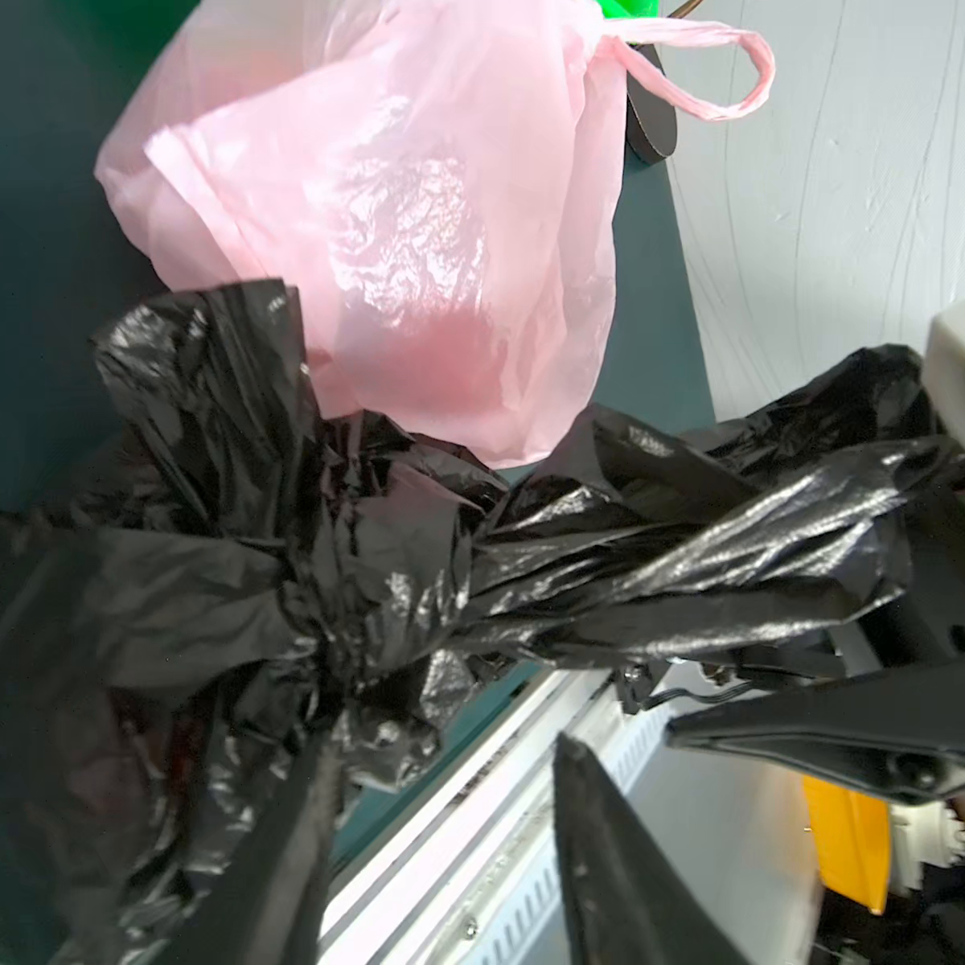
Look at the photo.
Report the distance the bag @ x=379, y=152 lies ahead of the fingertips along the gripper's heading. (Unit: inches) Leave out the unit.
5.2
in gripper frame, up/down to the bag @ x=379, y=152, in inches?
3.7 up
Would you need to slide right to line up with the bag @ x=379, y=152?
No
